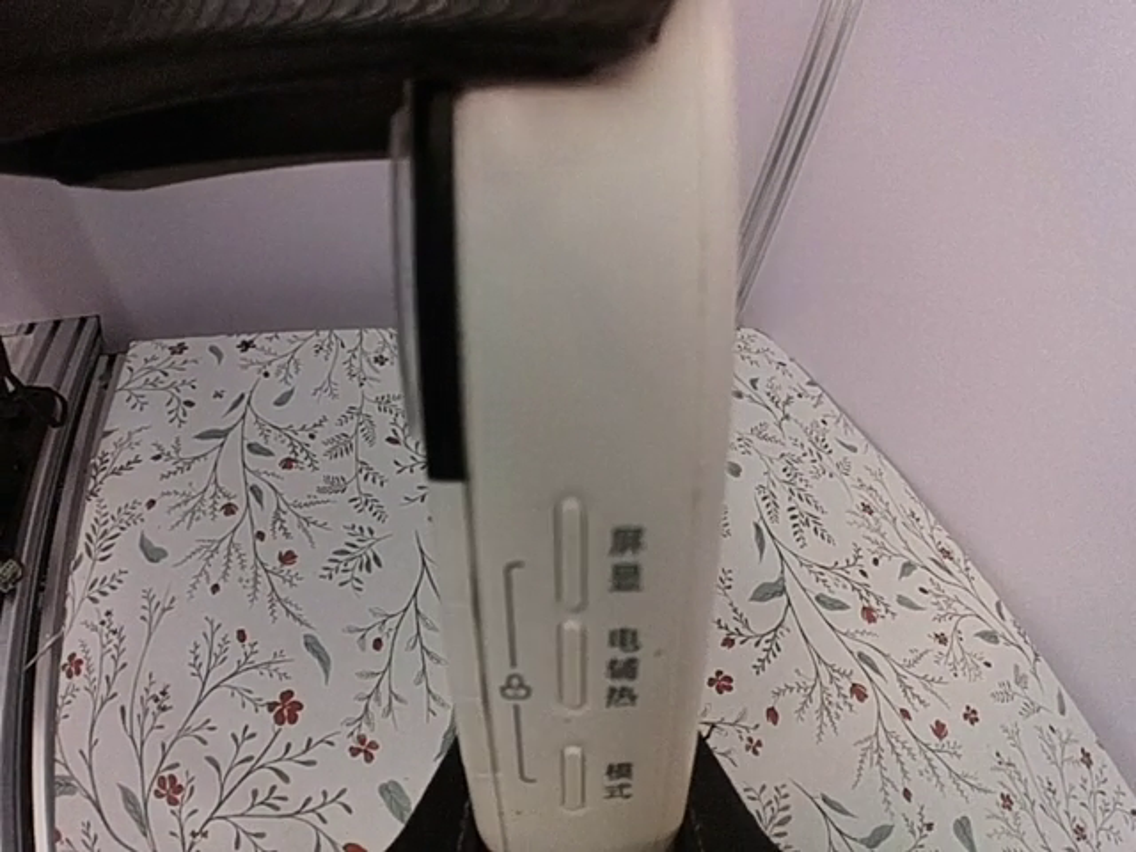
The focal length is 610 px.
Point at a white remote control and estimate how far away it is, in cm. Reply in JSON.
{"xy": [586, 315], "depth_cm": 4.4}
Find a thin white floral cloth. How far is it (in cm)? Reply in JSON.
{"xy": [254, 691], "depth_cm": 26.4}
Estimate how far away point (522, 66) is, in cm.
3.6
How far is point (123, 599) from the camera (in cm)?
27.4
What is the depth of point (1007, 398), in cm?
45.3
